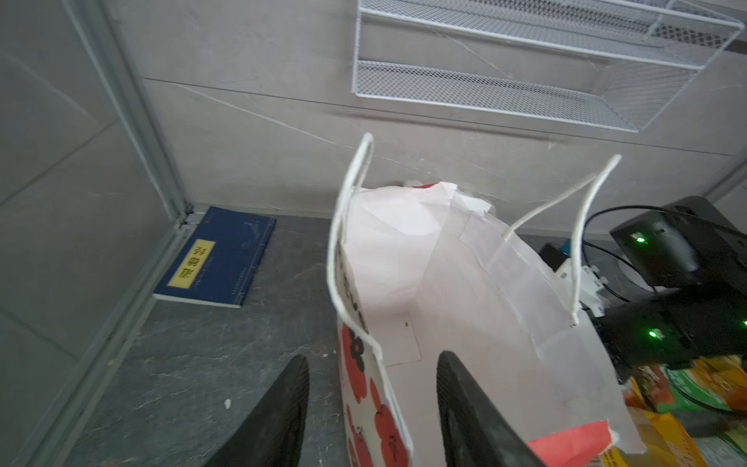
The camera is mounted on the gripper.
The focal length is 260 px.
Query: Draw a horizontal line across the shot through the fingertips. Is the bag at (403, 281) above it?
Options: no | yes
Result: yes
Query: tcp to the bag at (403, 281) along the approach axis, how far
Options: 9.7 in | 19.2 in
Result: 9.7 in
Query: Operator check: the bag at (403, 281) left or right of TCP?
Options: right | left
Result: right
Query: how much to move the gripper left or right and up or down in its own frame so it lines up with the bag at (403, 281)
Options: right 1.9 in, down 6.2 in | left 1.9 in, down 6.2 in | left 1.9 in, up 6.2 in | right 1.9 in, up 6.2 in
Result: right 1.9 in, down 6.2 in
